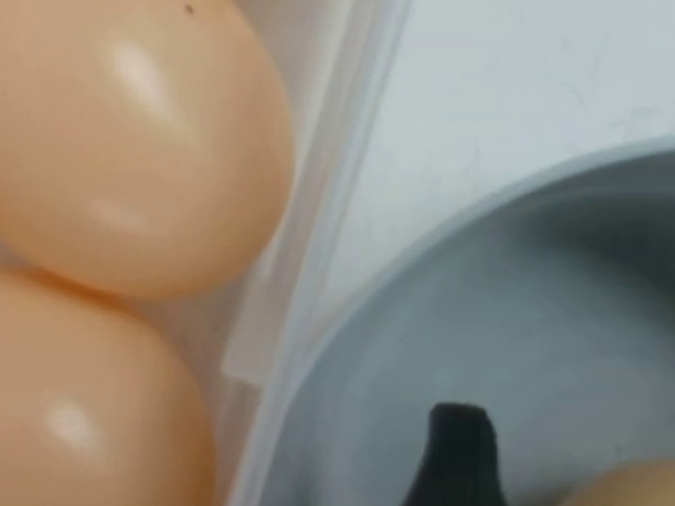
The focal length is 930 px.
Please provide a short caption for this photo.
Eggs in a clear container beside a grey bowl
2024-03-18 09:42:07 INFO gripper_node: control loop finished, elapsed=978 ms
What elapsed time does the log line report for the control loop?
978 ms
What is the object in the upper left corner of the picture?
A light brown egg
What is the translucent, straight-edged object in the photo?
A clear plastic container
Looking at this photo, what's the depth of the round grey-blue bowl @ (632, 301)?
The depth is 166 mm.
